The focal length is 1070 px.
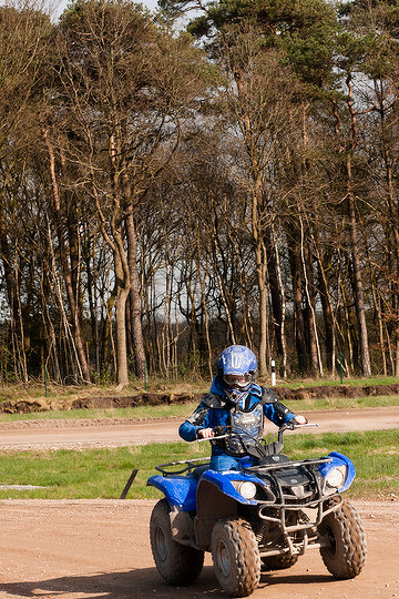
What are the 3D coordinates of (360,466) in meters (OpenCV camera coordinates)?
(3.09, 3.18, 20.43)

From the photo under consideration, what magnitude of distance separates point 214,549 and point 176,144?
122 ft

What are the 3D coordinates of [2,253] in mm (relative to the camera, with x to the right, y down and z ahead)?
(-9884, -2333, 54248)

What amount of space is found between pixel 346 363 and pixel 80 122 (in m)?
21.5

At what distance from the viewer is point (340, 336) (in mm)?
60680

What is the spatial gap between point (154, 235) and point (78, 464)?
106 feet

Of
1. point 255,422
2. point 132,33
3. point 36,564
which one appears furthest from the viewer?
point 132,33

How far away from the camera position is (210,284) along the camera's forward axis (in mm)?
59950

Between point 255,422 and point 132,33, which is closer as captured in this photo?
point 255,422

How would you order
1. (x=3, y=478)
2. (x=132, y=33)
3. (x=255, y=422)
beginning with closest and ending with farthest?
(x=255, y=422)
(x=3, y=478)
(x=132, y=33)

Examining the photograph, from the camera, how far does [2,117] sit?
42457mm

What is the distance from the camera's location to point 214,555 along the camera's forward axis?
9.91 meters

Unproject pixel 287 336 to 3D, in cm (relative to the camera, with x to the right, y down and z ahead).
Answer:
(524, 219, 6335)

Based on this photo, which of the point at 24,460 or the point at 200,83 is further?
the point at 200,83

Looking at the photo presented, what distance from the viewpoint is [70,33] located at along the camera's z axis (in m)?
45.3

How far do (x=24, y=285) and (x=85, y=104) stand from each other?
15093 mm

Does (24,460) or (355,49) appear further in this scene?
(355,49)

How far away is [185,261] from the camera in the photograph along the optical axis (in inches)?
2297

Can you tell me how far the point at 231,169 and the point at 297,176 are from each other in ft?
9.85

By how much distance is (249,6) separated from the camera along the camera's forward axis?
159ft

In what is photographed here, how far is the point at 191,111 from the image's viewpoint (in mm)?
45528

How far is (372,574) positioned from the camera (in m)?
10.5

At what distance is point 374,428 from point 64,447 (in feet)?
26.7
